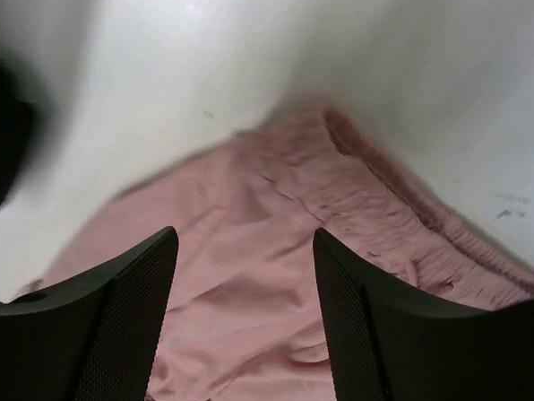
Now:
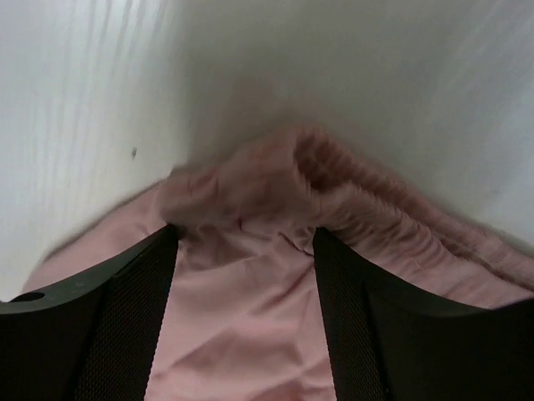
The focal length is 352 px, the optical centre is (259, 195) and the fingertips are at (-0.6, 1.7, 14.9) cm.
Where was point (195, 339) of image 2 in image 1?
[216, 279]
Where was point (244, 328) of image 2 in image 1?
[256, 272]
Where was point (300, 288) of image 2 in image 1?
[306, 244]
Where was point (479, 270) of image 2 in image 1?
[444, 242]
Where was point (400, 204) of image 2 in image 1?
[389, 178]
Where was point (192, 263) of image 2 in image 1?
[229, 219]
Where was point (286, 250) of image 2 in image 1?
[300, 212]
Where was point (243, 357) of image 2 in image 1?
[252, 296]
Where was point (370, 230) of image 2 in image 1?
[367, 205]
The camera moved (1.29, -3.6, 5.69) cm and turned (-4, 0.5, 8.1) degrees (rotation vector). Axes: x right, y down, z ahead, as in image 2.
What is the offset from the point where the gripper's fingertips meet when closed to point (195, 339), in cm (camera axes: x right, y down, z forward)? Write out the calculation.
Match in image 1: (216, 279)
Lens distortion: small
Without the rotation = (216, 279) rotated by (4, -0.5, -8.1) degrees = (224, 259)
Parallax in y = 259 - 339 = -80 px
Pixels from centre = 259 - 195 = 64 px
Depth = (focal length * move down - pixels from centre * move ahead) / parallax = (352 * (-3.6) - 64 * 5.69) / (-80) = (-1267.2 - 364.16) / (-80) = -1631.36 / (-80) = 20.4 cm
Right of the camera = (x - centre x) * depth / focal length = (195 - 259) * 20.4 / 352 = -3.7 cm
Down from the camera = (y - centre y) * depth / focal length = (339 - 195) * 20.4 / 352 = 8.3 cm
Offset = (right, down, depth) - fingertips = (-3.7, 8.3, 20.4) - (-0.6, 1.7, 14.9) = (-3.1, 6.6, 5.5) cm
Between the fingers? no
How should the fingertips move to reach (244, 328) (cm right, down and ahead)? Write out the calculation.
Match in image 1: (256, 272)
Lens distortion: small
Without the rotation = (256, 272) rotated by (4, -0.5, -8.1) degrees = (262, 247)
Parallax in y = 247 - 328 = -81 px
Pixels from centre = 247 - 195 = 52 px
Depth = (focal length * move down - pixels from centre * move ahead) / parallax = (352 * (-3.6) - 52 * 5.69) / (-81) = (-1267.2 - 295.88) / (-81) = -1563.08 / (-81) = 19.3 cm
Right of the camera = (x - centre x) * depth / focal length = (244 - 259) * 19.3 / 352 = -0.8 cm
Down from the camera = (y - centre y) * depth / focal length = (328 - 195) * 19.3 / 352 = 7.3 cm
Offset = (right, down, depth) - fingertips = (-0.8, 7.3, 19.3) - (-0.6, 1.7, 14.9) = (-0.2, 5.6, 4.4) cm
Between the fingers? no
